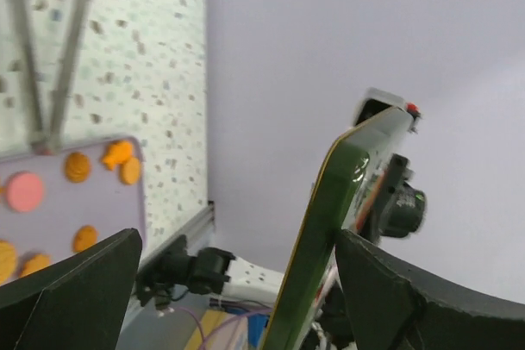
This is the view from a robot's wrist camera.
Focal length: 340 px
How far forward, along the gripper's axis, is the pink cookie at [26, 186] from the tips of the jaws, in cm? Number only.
16.1
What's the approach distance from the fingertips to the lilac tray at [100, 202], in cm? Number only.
22.9
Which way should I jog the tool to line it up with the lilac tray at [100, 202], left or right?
left
